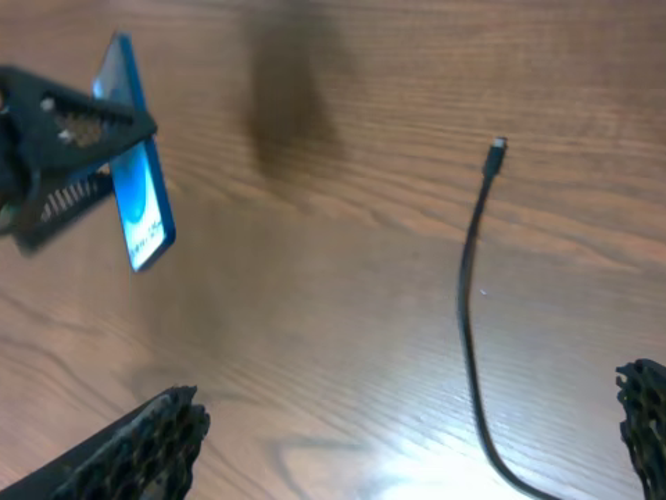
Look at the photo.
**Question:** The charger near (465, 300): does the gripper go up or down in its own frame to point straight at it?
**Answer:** Down.

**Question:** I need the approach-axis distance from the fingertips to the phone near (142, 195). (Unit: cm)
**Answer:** ~21.6 cm.

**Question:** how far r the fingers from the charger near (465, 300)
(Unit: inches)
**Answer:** ~10.2 in.

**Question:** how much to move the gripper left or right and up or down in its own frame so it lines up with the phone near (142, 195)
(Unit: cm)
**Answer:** Left: 17.1 cm; down: 2.2 cm.

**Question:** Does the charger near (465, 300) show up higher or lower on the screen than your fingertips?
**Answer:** Higher.

